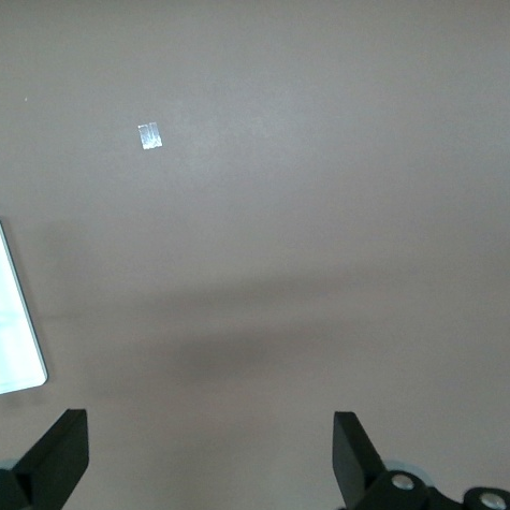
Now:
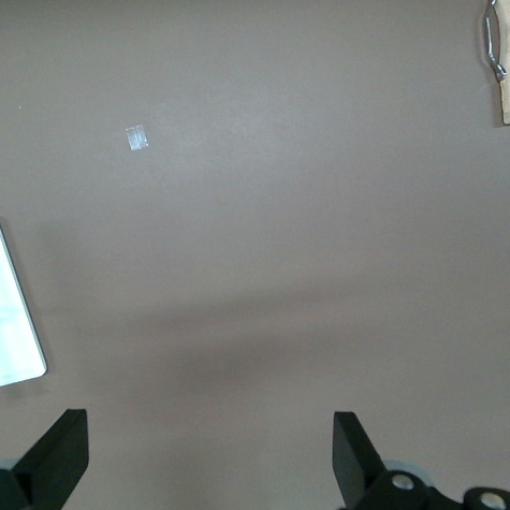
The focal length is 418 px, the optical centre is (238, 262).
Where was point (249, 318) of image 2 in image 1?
[263, 331]
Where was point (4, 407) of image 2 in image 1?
[2, 419]
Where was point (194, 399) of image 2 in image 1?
[202, 414]
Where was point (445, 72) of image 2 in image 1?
[481, 76]
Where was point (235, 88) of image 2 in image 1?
[257, 86]
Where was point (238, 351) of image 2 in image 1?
[250, 365]
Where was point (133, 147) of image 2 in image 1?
[146, 146]
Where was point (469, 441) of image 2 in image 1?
[489, 466]
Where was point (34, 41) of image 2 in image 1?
[43, 28]
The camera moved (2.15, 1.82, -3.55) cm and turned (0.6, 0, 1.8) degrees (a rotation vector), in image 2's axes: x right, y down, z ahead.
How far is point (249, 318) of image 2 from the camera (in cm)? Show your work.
Same point in image 1: (263, 331)
Lens distortion: small
Without the rotation = (263, 331) rotated by (-0.6, 0, -1.8) degrees = (265, 335)
Disparity in y = 335 - 318 = 17 px
Pixels from centre = 335 - 262 = 73 px
Depth = (focal length * move down - pixels from centre * move ahead) / disparity = (418 * 1.82 - 73 * (-3.55)) / 17 = (760.76 - (-259.15)) / 17 = 1019.91 / 17 = 60.0 cm
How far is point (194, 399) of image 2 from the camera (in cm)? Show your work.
Same point in image 1: (202, 414)
Lens distortion: small
Without the rotation = (202, 414) rotated by (-0.6, 0, -1.8) degrees = (207, 420)
Disparity in y = 420 - 399 = 21 px
Pixels from centre = 420 - 262 = 158 px
Depth = (focal length * move down - pixels from centre * move ahead) / disparity = (418 * 1.82 - 158 * (-3.55)) / 21 = (760.76 - (-560.9)) / 21 = 1321.66 / 21 = 62.9 cm
